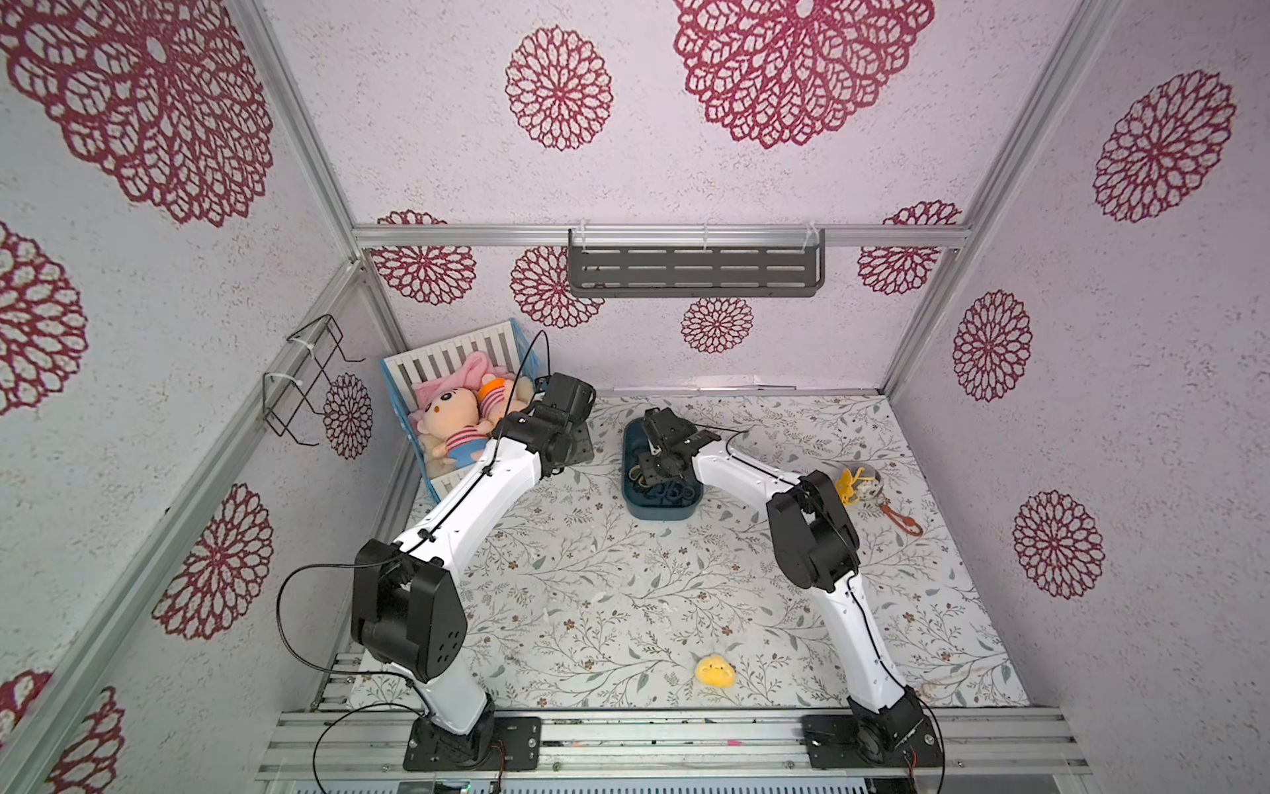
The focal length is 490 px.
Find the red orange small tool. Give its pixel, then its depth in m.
(903, 521), 1.009 m
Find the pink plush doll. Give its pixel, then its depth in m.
(446, 409), 0.985 m
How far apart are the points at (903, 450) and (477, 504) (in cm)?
100.1
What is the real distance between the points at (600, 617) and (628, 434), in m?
0.388
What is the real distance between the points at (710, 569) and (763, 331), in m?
0.586
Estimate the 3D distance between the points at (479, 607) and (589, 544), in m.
0.230
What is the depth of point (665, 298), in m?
1.110
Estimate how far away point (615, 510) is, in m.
1.028
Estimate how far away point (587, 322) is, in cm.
114.3
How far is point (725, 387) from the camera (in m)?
1.289
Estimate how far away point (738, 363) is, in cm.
124.9
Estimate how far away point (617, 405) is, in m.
1.225
